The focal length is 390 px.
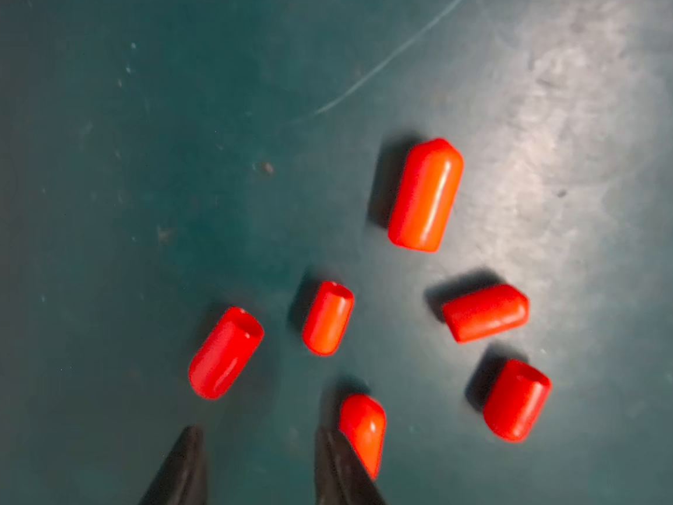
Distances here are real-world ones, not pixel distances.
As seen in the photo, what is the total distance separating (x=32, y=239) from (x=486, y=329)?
118 mm

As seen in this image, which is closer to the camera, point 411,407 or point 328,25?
point 328,25

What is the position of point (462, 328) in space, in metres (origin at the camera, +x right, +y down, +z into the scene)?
(0.030, 0.017, 0.106)

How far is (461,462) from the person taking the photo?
0.130 m

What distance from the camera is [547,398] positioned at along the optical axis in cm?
12.6

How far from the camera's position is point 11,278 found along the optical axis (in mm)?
92

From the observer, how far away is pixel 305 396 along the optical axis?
0.115 meters

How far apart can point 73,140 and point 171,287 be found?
0.139 feet

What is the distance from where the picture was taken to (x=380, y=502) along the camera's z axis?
0.245 feet

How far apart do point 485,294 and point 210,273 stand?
2.76 inches

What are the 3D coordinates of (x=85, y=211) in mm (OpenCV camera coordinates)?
(-64, -10, 90)

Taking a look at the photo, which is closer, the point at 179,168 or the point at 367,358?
the point at 179,168

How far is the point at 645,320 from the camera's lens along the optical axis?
0.122 m

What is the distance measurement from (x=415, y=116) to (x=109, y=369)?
104 mm

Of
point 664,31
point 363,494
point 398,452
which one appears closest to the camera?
point 363,494

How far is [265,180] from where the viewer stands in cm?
9.5

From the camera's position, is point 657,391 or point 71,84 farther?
point 657,391

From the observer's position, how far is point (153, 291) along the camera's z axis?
0.325 feet

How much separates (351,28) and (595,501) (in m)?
0.149

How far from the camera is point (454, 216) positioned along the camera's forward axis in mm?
105

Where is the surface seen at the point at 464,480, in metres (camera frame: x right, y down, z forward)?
(0.037, 0.065, 0.132)

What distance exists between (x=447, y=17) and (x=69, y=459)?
154 millimetres

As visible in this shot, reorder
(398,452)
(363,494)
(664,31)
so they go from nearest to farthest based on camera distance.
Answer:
1. (363,494)
2. (664,31)
3. (398,452)
